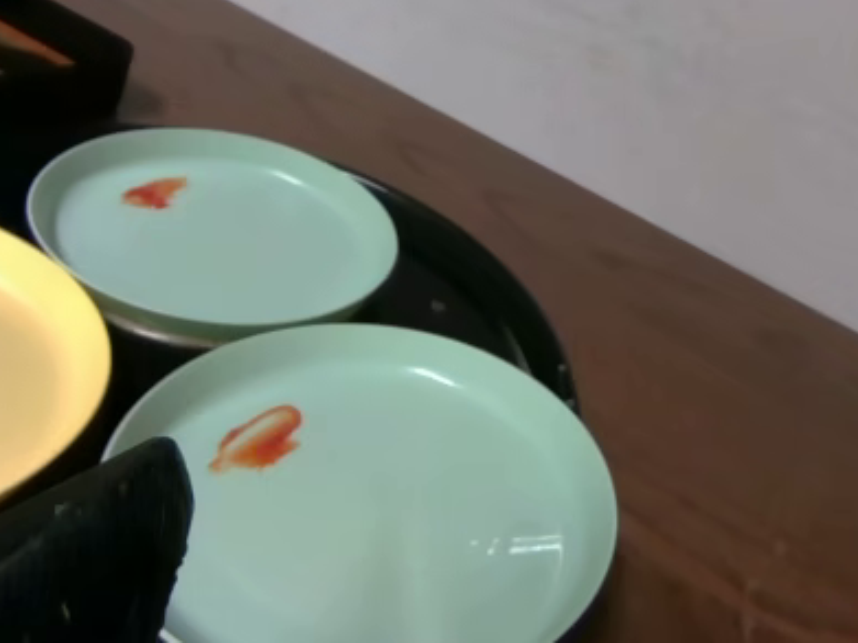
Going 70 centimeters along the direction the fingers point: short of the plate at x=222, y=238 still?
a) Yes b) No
b) No
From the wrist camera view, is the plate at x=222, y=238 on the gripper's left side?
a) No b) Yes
b) Yes
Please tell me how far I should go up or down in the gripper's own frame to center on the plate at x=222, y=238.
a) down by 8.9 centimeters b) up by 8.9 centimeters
a) down by 8.9 centimeters
